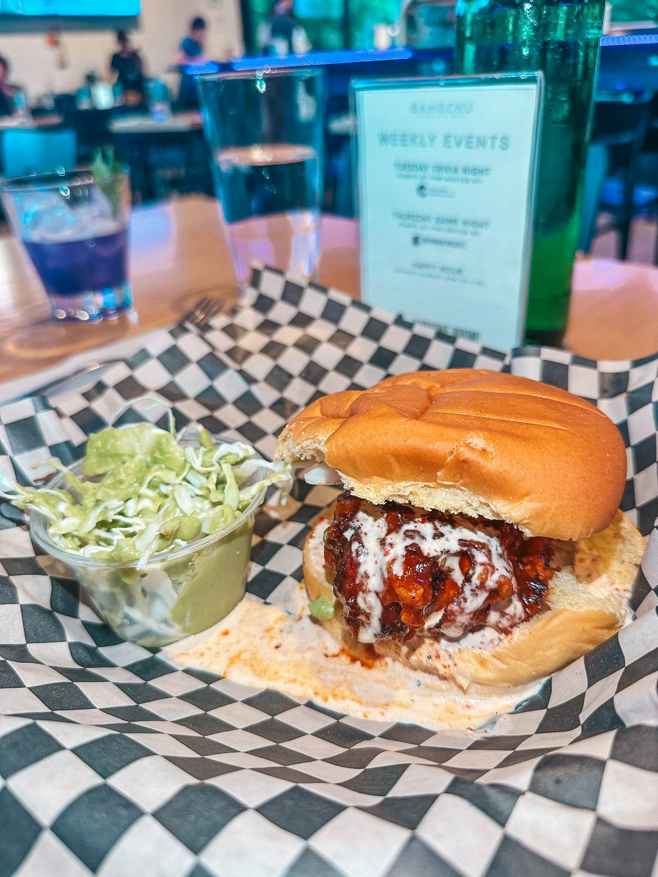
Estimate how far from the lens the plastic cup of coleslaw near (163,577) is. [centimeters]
31.1
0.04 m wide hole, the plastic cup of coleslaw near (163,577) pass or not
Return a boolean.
False
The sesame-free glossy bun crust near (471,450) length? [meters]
0.114
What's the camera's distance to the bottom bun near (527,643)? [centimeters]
29.4
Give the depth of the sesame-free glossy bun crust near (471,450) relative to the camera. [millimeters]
279
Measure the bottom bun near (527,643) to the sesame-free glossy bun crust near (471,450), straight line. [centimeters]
7.1
